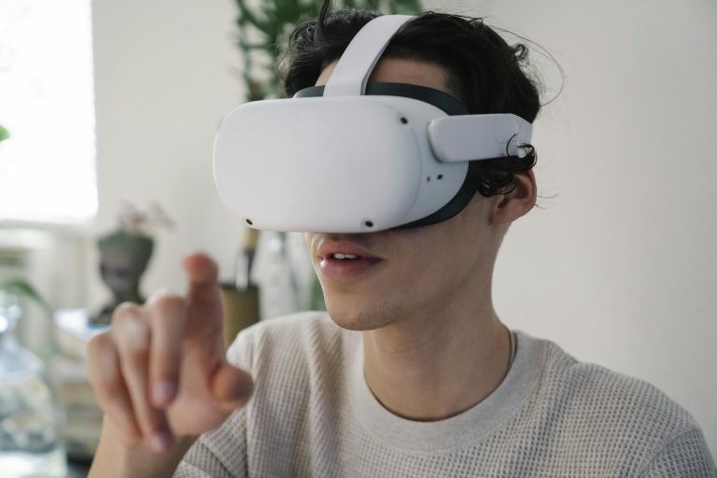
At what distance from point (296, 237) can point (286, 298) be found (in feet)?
0.78

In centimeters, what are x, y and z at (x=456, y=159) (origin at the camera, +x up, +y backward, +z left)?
(8, -73, -10)

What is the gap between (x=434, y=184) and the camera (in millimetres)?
728

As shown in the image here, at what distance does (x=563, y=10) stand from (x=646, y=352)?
1.86ft

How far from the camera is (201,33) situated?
2.03 m

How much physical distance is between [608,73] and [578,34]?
0.27 feet

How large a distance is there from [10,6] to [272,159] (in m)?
1.75

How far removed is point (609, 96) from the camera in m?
1.09

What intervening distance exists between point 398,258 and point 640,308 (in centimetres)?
51

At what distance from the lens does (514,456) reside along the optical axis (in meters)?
0.81

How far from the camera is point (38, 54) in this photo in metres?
2.07

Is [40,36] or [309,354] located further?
[40,36]

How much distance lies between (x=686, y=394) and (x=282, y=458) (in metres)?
0.63

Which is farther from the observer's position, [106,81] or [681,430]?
[106,81]

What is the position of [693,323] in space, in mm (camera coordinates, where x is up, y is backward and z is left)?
(-128, -1050, -506)

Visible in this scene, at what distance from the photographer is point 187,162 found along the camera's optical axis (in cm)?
208

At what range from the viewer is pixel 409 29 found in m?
0.84

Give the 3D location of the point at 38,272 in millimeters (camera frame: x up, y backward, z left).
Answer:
(-98, -2053, 945)

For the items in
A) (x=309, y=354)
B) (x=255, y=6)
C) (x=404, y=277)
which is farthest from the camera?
(x=255, y=6)

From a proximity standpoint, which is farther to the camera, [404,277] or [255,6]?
[255,6]

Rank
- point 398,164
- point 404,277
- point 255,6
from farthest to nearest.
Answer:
point 255,6, point 404,277, point 398,164

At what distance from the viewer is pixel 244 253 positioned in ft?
5.59

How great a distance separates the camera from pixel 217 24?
6.59 ft
